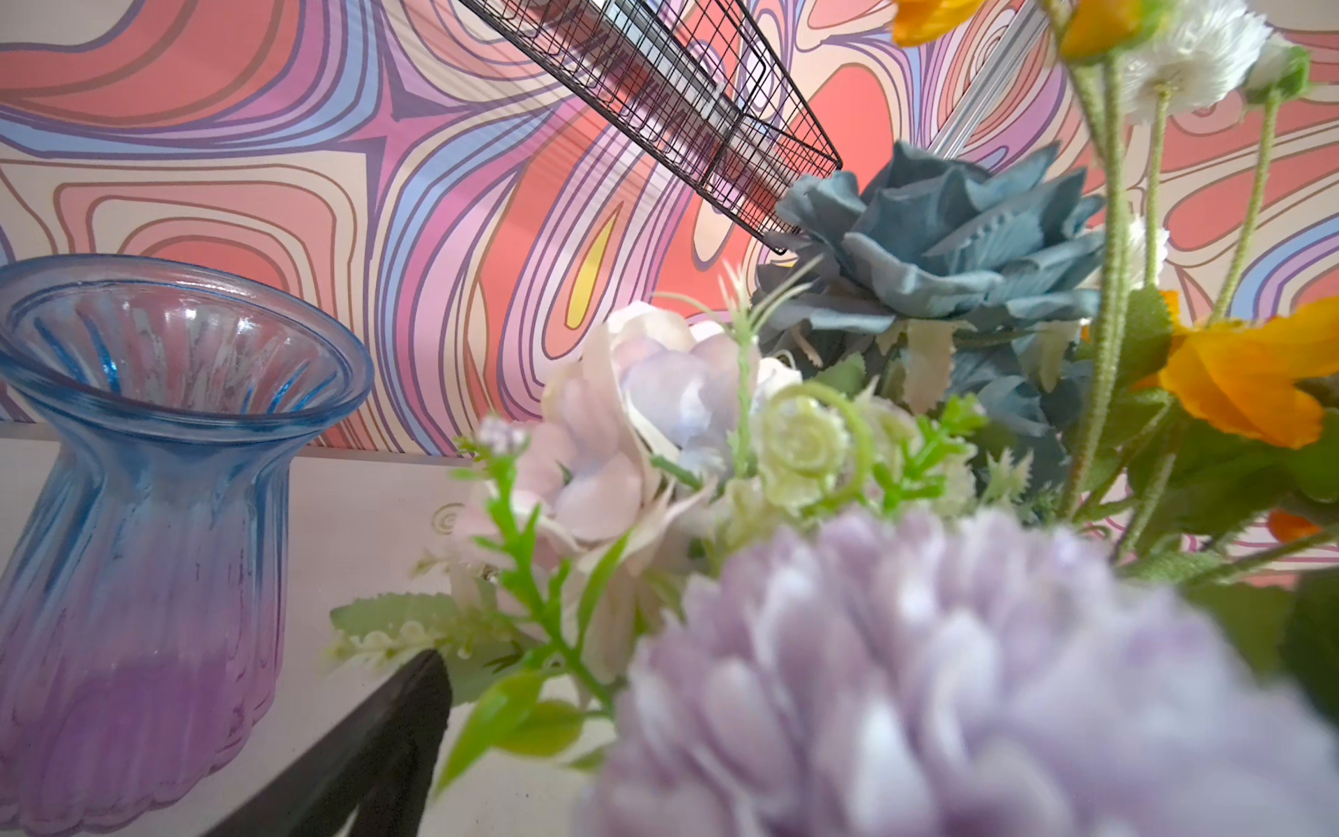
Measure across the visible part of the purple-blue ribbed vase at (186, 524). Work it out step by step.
Physical size ~ 23.3 cm
Edge pixels: (186, 265), (186, 792)
Size in pixels = 792 - 265 = 527 px
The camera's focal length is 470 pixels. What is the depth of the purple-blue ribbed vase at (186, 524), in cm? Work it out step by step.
Distance = focal length * physical size / size in pixels = 470 * 23.3 / 527 = 20.8 cm
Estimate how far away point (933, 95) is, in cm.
71.2
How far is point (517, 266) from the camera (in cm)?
49.8
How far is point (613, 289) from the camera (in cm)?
58.3
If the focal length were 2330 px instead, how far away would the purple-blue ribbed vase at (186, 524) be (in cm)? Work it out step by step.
Distance = focal length * physical size / size in pixels = 2330 * 23.3 / 527 = 103.0 cm
